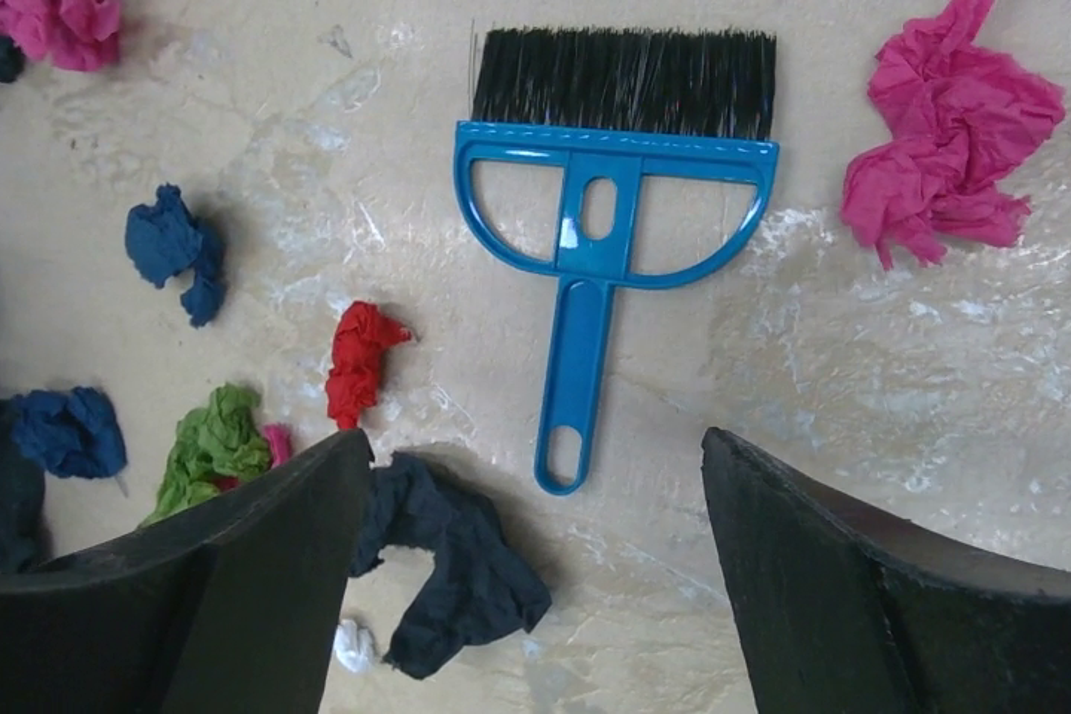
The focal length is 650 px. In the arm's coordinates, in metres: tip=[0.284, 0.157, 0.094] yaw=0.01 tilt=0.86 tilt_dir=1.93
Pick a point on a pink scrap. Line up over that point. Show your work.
Pink scrap: at (970, 110)
Where the gripper would land: (621, 436)
Gap right in the picture ≈ 0.097 m
Gap up in the picture ≈ 0.089 m
Picture right, in the arm's axes = (cos(yaw), sin(yaw)) = (cos(0.01), sin(0.01)) = (1.000, 0.010)
Picture up, in the arm's axes = (-sin(yaw), cos(yaw)) = (-0.010, 1.000)
Move = gap right × picture right + gap up × picture up = 0.097 × (1.000, 0.010) + 0.089 × (-0.010, 1.000) = (0.096, 0.090) m
Goal = tip + move = (0.284, 0.157) + (0.096, 0.090) = (0.380, 0.247) m
Distance to move = √(0.096² + 0.090²) = 0.132 m
Lined up before moving (within 0.02 m)? 0.132 ≥ 0.02, so no
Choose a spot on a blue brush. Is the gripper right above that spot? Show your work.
Blue brush: at (621, 104)
Where the gripper would land: (621, 436)
Gap right in the picture ≈ 0.004 m
Gap up in the picture ≈ 0.109 m
Picture right, in the arm's axes = (cos(yaw), sin(yaw)) = (cos(0.01), sin(0.01)) = (1.000, 0.010)
Picture up, in the arm's axes = (-sin(yaw), cos(yaw)) = (-0.010, 1.000)
Move = gap right × picture right + gap up × picture up = 0.004 × (1.000, 0.010) + 0.109 × (-0.010, 1.000) = (0.003, 0.109) m
Goal = tip + move = (0.284, 0.157) + (0.003, 0.109) = (0.287, 0.266) m
Distance to move = √(0.003² + 0.109²) = 0.109 m
Lined up (within 0.02 m)? 0.109 ≥ 0.02, so no
